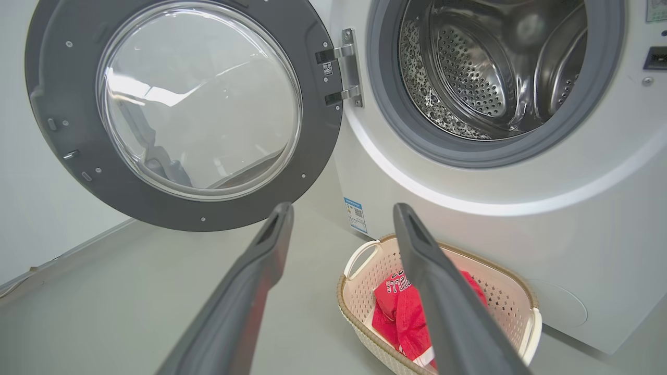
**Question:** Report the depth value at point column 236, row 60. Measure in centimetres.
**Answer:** 37.3

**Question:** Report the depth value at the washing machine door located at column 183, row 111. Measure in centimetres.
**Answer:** 37.4

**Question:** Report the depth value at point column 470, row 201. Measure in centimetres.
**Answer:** 43.6

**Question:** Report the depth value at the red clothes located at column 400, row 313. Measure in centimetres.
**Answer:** 44.8

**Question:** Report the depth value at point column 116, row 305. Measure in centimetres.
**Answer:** 74.5

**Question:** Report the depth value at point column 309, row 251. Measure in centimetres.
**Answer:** 78.6

